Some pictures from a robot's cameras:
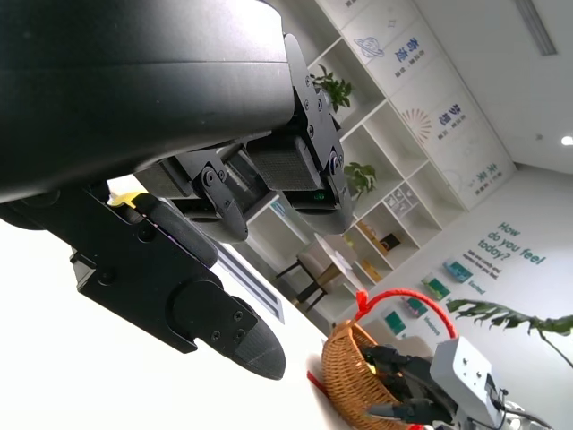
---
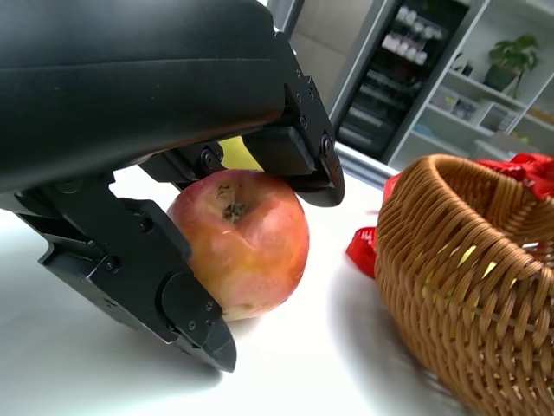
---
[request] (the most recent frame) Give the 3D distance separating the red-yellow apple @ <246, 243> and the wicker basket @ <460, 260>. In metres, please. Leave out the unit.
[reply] 0.09
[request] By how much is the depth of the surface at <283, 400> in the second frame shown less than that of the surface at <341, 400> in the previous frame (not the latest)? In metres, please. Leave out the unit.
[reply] 0.37
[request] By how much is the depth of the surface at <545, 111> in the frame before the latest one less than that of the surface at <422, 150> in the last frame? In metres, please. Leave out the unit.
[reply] 0.74
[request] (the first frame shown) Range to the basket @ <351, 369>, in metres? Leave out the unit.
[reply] 0.51
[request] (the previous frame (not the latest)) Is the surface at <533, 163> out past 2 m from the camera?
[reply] Yes.
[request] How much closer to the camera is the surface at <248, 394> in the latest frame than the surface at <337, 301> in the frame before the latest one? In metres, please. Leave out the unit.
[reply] 3.98
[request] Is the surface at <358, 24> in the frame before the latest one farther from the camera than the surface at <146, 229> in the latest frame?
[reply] Yes.
